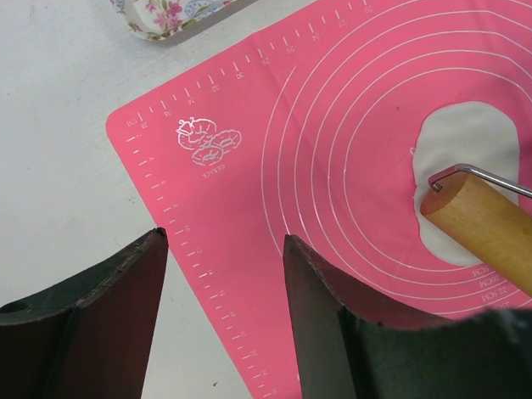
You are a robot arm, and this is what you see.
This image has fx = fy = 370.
Query: Using the usual image convention with the origin at the top-left corner, which has a greater row index: the dough at x=468, y=133 or the roller at x=466, y=208?
Result: The roller.
Query: Is the part of the floral tray at x=159, y=13 lost if only the right half of the frame is kept?
Result: Yes.
